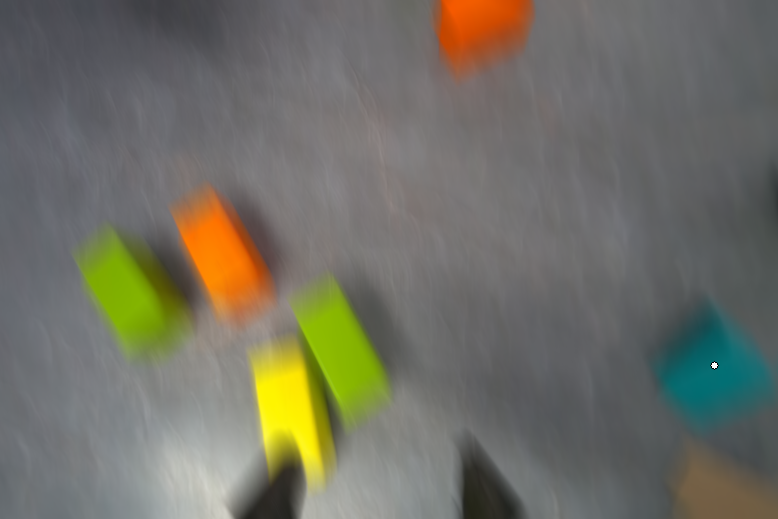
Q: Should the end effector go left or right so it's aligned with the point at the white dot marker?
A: Right
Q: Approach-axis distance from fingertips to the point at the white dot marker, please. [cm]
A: Around 7.9 cm
